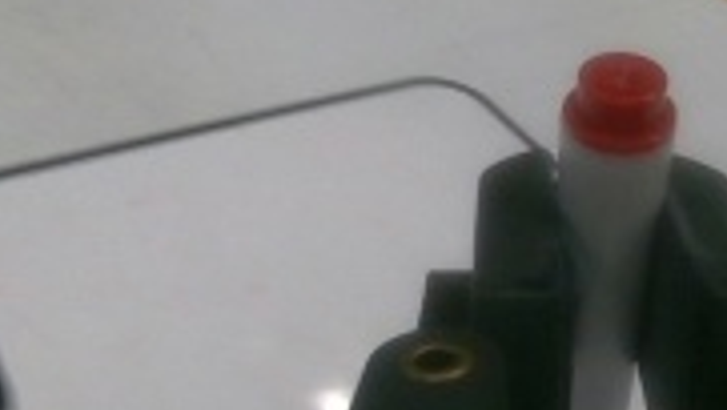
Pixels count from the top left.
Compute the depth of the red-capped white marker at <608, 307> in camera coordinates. I'd say 91 mm.
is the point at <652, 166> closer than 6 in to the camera yes
